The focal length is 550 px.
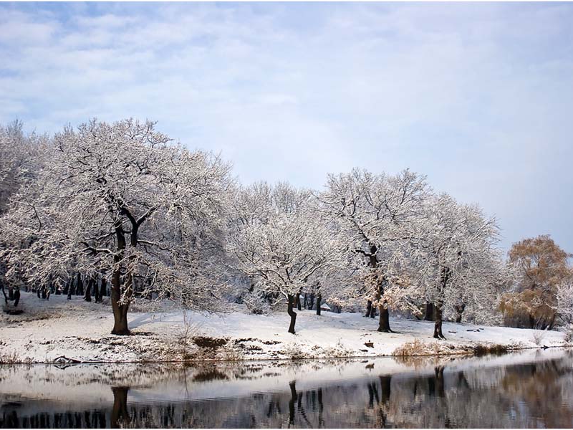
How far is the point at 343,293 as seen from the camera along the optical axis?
141ft

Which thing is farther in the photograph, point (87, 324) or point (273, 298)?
point (273, 298)

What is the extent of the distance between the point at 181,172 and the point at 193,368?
38.8 ft

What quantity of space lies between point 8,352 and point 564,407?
27.3 meters

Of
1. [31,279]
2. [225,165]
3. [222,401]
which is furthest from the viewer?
[225,165]

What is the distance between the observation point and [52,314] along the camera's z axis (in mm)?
38478

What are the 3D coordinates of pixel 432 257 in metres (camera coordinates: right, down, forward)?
(11.38, 3.33, 43.01)

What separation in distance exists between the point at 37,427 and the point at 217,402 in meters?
6.25

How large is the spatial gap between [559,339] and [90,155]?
44.5 meters

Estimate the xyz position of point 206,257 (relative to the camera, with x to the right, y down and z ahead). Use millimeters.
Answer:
(-5882, 3139, 40555)

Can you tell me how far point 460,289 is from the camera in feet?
138

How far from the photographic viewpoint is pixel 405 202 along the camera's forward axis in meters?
47.5

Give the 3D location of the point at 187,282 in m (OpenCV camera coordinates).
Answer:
(-6.08, 4.11, 33.77)

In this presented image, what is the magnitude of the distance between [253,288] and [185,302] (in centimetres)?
1837

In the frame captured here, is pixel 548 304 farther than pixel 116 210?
Yes

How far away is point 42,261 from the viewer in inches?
1322

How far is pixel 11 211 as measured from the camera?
34.9 metres

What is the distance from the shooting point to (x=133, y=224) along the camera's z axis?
34.8 metres

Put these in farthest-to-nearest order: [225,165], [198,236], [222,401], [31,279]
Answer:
[225,165], [198,236], [31,279], [222,401]

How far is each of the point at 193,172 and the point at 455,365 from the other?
782 inches

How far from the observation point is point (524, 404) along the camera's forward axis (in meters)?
20.5

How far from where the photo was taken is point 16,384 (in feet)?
75.9

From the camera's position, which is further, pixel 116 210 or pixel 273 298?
pixel 273 298
